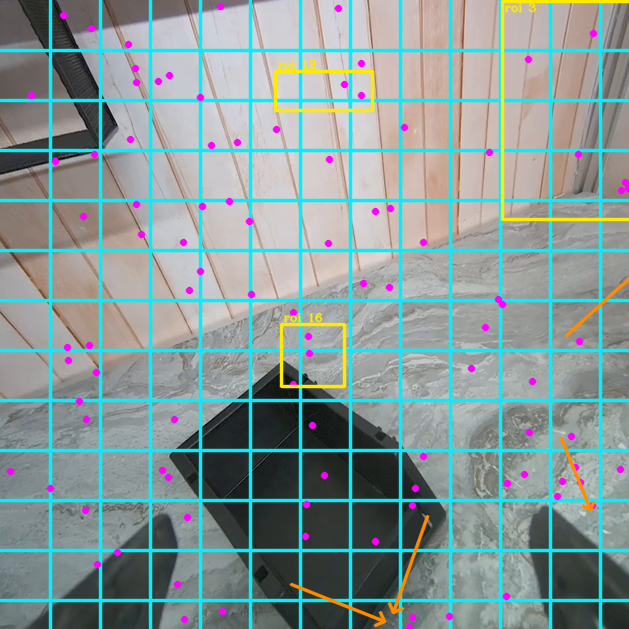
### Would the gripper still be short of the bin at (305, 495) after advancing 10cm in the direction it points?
yes

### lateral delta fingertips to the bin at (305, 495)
Roughly 4.4cm to the left for the bin at (305, 495).

